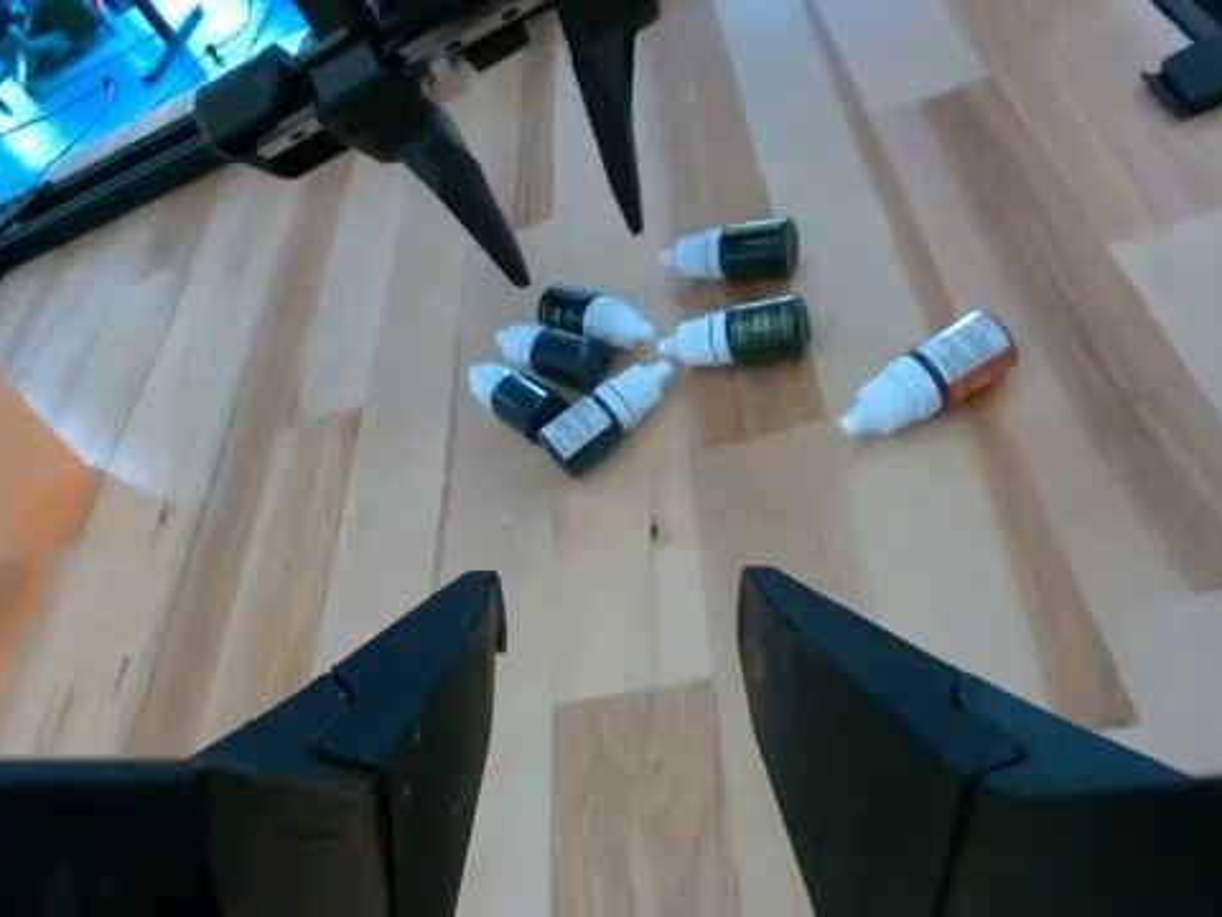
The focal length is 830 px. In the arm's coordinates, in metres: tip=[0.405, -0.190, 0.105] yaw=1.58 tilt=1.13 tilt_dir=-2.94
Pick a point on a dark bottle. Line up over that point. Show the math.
Dark bottle: pixel (584, 434)
Going straight down, the gripper lands at: (778, 856)
Offset right in the picture ≈ -0.034 m
Offset up in the picture ≈ 0.124 m
Picture right, in the arm's axes = (cos(yaw), sin(yaw)) = (cos(1.58), sin(1.58)) = (-0.009, 1.000)
Picture up, in the arm's axes = (-sin(yaw), cos(yaw)) = (-1.000, -0.009)
Move = offset right × picture right + offset up × picture up = -0.034 × (-0.009, 1.000) + 0.124 × (-1.000, -0.009) = (-0.124, -0.035) m
Target = tip + move = (0.405, -0.190) + (-0.124, -0.035) = (0.281, -0.225) m
Length of the move = √((-0.124)² + (-0.035)²) = 0.129 m
Already lined up (within 0.02 m)? 0.129 ≥ 0.02, so no
